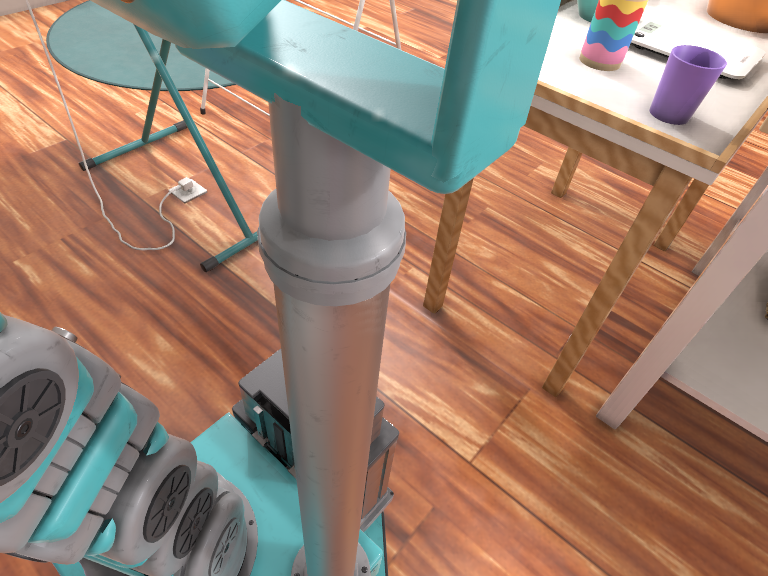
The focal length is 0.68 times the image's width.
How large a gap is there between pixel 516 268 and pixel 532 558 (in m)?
0.777

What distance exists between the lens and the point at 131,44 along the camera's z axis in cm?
225.8

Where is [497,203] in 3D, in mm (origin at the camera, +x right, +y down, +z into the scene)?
(369, -275, 1710)

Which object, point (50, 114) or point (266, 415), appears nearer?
point (266, 415)

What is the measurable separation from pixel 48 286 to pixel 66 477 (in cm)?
122.4

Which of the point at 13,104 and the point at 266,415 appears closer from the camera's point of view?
the point at 266,415

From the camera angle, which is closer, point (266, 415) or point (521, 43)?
point (521, 43)

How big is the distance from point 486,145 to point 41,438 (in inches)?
9.66

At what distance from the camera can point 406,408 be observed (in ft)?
3.873

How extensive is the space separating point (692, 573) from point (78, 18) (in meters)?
2.992

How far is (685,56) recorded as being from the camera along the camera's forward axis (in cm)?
78.4

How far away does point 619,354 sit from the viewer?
132.9 centimetres

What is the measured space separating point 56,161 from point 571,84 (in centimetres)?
158.9

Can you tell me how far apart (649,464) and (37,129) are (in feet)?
6.858

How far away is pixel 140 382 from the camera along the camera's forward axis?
1174 millimetres

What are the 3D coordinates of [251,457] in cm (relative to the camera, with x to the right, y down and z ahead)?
(-17.2, 22.1, 68.4)

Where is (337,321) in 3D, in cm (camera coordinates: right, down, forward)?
(-1.9, 1.4, 21.7)

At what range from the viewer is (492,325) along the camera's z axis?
1362 millimetres

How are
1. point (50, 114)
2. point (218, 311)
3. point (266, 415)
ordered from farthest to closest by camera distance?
point (50, 114)
point (218, 311)
point (266, 415)

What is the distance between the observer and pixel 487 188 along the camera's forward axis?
1761 millimetres

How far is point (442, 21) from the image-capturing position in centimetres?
270.2

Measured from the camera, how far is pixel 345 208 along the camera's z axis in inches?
7.10

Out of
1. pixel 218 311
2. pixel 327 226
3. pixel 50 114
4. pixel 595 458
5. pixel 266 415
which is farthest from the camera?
pixel 50 114
